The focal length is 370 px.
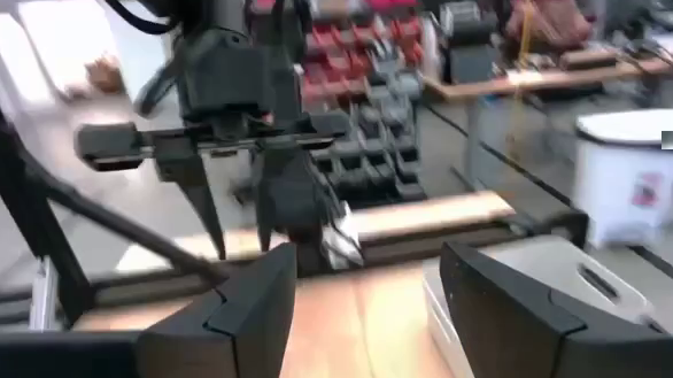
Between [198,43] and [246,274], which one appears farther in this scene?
[198,43]

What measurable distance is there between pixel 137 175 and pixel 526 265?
3698 millimetres

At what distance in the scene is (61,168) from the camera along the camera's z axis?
11.925 ft

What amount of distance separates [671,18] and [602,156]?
2064 mm

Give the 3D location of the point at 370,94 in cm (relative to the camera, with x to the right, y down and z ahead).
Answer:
(18.5, -51.9, 206.2)

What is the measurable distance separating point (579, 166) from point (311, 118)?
1.96 meters

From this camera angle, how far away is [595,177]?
68.04 inches

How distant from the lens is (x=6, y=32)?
3916mm

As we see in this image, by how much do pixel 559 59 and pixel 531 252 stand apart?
89.96 inches

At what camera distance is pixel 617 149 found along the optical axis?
1.63 m

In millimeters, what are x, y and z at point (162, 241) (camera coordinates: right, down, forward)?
(-252, 77, 532)

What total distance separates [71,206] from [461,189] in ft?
7.85

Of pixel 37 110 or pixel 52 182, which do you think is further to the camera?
pixel 37 110

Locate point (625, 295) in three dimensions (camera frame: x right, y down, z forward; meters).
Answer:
(0.298, 0.111, 0.383)

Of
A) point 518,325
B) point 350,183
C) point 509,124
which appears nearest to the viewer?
point 518,325

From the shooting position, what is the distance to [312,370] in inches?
16.84

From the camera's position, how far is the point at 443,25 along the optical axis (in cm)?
202.4

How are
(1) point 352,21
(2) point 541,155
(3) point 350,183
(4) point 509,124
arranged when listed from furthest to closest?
(4) point 509,124, (2) point 541,155, (3) point 350,183, (1) point 352,21

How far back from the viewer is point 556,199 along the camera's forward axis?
229.3cm

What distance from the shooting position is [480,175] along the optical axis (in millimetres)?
2638

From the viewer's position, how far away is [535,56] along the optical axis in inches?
93.96

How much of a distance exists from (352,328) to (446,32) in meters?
1.92

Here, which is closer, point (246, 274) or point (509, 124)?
point (246, 274)
